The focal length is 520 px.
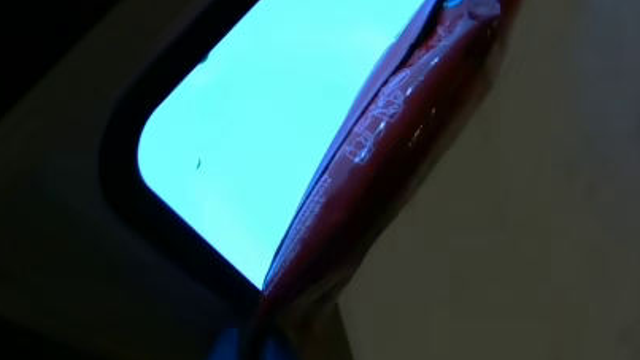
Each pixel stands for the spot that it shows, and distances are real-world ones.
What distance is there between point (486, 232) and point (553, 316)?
0.051 m

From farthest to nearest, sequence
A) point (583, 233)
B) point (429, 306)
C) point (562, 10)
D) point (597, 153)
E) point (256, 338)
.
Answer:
point (429, 306), point (583, 233), point (597, 153), point (562, 10), point (256, 338)

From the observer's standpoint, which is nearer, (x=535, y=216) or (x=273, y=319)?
(x=273, y=319)

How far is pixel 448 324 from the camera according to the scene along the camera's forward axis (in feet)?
0.906

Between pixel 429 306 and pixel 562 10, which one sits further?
pixel 429 306

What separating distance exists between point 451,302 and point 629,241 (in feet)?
0.289

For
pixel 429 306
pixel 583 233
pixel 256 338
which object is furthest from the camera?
pixel 429 306

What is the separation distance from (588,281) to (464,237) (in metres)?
0.047

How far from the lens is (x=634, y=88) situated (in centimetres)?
16.2

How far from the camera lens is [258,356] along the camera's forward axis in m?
0.081

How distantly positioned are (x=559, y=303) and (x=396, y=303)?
0.082 meters

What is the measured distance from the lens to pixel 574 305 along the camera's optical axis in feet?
0.749

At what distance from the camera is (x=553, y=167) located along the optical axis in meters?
0.190

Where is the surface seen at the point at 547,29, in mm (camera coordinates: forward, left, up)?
(160, -65, 44)

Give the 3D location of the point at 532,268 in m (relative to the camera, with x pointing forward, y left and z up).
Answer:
(0.225, -0.085, -0.036)

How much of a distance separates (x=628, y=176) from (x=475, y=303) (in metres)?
0.099

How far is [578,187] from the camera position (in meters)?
0.191

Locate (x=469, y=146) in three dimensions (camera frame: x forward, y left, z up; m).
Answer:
(0.198, -0.053, 0.012)

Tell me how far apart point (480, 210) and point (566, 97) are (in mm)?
60

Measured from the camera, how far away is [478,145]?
196 millimetres

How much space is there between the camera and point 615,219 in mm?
193

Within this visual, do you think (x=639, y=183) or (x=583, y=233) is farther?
(x=583, y=233)

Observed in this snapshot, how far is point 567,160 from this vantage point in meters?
0.186
